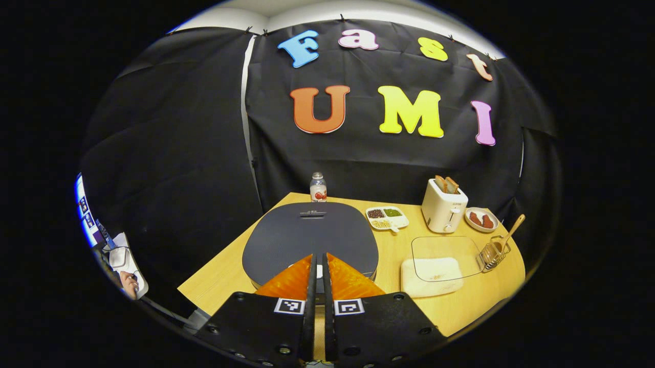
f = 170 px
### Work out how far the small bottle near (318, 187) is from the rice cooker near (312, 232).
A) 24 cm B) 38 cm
B) 38 cm

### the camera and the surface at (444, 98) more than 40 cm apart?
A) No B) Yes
B) Yes

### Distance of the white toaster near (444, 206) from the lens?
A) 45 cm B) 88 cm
A) 45 cm

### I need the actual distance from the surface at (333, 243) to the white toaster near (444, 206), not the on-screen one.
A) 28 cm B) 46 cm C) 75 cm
B) 46 cm

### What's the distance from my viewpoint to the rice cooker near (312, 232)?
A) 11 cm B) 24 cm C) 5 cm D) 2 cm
B) 24 cm

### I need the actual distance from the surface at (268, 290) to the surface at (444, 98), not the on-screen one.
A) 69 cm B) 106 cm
B) 106 cm

